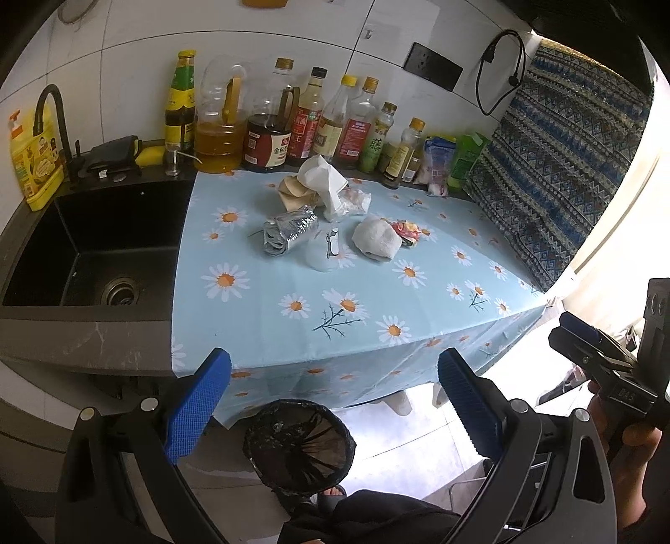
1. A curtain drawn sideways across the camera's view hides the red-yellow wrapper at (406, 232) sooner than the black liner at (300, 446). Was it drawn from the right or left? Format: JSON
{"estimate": "right"}
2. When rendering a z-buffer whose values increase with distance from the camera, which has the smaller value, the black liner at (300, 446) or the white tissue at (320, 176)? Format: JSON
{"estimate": "the white tissue"}
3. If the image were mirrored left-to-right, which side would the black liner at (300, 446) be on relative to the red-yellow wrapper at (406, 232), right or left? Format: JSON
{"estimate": "right"}
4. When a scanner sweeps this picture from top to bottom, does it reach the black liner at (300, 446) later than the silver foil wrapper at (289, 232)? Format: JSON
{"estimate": "yes"}
